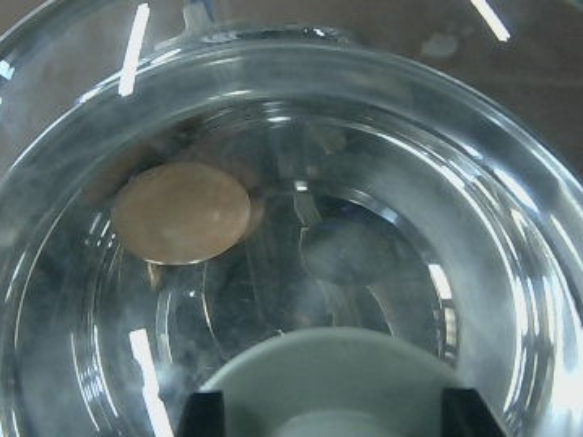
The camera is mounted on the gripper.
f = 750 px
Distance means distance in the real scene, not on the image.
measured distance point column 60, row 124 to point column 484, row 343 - 17.1 cm
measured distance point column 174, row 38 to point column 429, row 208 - 11.4 cm
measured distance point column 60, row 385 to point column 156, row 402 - 3.9 cm
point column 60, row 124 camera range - 23.5 cm
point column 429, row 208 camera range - 28.0 cm
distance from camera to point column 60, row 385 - 26.7 cm
